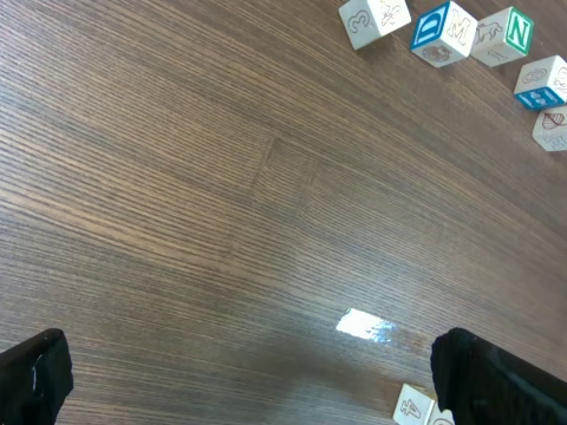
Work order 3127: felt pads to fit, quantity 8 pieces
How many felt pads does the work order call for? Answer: The work order calls for 8 pieces.
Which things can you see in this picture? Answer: I can see several white cubes with printed letters, numbers and drawings, a wood-grain surface, a shiny patch of light and two black gripper fingers.
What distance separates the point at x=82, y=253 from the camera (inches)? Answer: Around 7.9 in
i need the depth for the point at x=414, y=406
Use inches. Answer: Around 12.2 in
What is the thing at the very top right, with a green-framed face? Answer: It's a white toy block with a letter N on its green-framed face.
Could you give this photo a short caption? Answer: Toy cubes scattered around the edges of a brown wood-grain surface, seen from a gripper's camera.
